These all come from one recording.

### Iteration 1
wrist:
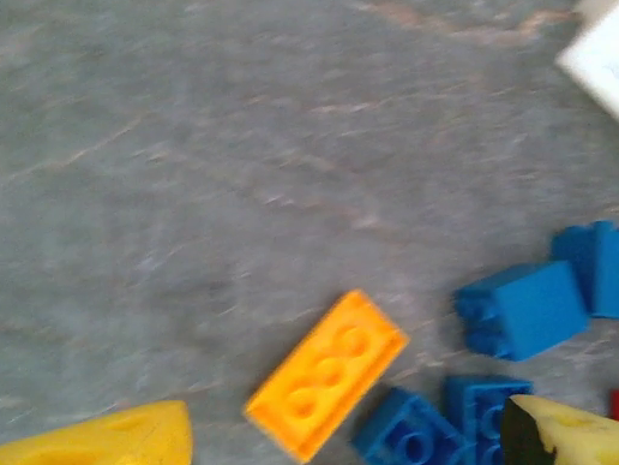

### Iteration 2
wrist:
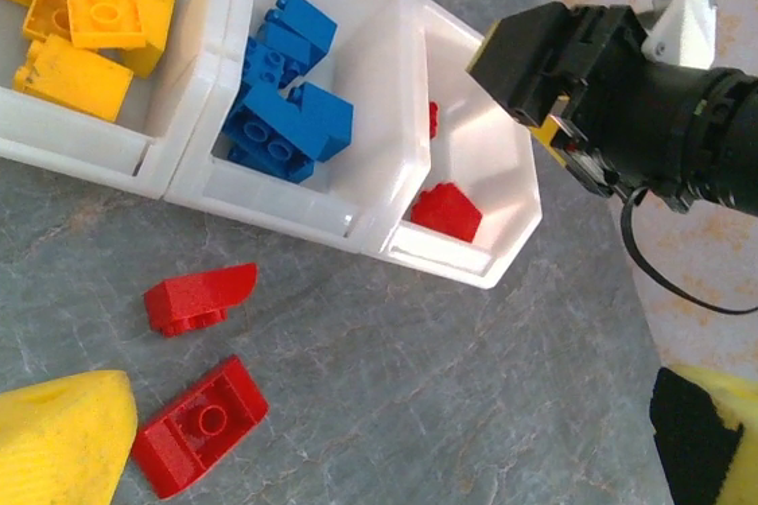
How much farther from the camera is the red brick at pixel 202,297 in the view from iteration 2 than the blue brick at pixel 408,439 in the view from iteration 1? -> 58 millimetres
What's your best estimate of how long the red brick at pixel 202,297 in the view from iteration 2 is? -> 52 millimetres
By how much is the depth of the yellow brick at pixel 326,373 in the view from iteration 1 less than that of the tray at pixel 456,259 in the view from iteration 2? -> 174 millimetres
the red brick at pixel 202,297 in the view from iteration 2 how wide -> 26 millimetres
